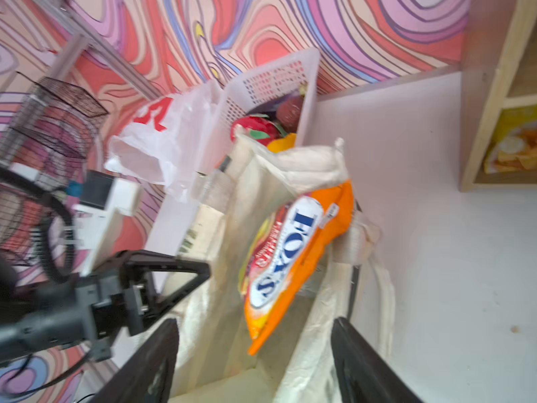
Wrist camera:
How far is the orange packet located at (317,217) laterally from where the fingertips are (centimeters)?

5 cm to the right or so.

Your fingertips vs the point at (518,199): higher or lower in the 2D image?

In the 2D image, the fingertips appear lower than the point at (518,199).

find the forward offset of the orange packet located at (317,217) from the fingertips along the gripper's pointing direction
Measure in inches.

4 in from the fingertips.

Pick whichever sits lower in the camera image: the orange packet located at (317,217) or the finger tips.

In the camera image, the finger tips appear lower than the orange packet located at (317,217).

